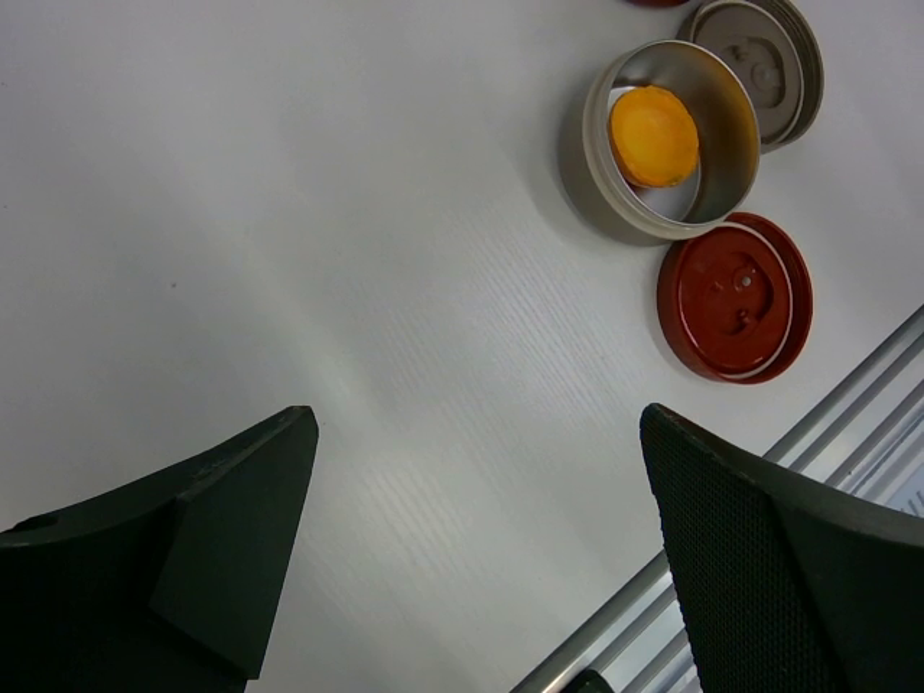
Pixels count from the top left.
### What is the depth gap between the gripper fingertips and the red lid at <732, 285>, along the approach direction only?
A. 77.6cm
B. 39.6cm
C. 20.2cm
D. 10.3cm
C

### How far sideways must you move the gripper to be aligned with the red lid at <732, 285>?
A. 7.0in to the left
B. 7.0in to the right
B

